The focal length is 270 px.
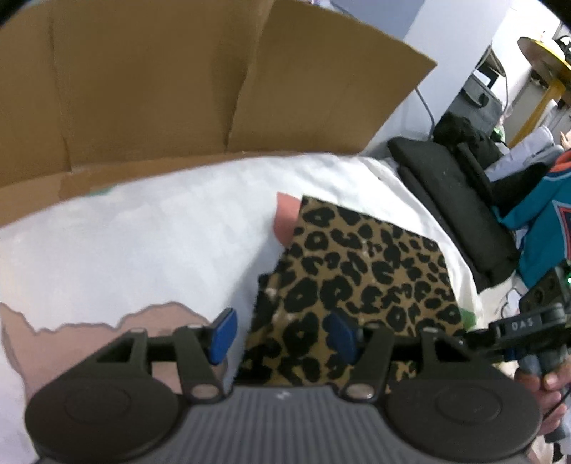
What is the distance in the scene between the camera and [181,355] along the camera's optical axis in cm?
6.8

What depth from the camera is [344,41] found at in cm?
19.0

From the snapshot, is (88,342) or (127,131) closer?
(88,342)

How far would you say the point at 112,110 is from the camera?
196 millimetres

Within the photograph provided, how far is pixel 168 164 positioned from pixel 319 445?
293 millimetres

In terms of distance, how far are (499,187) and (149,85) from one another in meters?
0.577

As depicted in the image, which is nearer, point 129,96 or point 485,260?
point 129,96

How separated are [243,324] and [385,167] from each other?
0.304 m

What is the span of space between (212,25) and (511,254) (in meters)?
0.520

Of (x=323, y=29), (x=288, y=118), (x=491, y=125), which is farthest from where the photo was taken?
(x=491, y=125)

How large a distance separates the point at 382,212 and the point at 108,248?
0.918 feet

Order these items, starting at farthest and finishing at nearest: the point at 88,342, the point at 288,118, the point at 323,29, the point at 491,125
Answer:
the point at 491,125
the point at 288,118
the point at 323,29
the point at 88,342

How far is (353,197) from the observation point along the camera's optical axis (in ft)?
0.952

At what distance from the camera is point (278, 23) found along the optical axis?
16.3 cm

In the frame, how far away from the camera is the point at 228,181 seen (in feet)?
0.825

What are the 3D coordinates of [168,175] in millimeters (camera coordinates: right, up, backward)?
(-115, 72, -238)

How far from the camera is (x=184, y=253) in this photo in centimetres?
19.4

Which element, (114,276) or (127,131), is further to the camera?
(127,131)

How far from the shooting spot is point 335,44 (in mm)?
192

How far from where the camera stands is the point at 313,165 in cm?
29.6

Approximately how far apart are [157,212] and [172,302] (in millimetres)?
84

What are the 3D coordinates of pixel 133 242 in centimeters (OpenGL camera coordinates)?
(-11.8, 0.4, -18.3)

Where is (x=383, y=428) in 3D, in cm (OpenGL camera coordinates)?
(2.1, -3.8, -4.3)
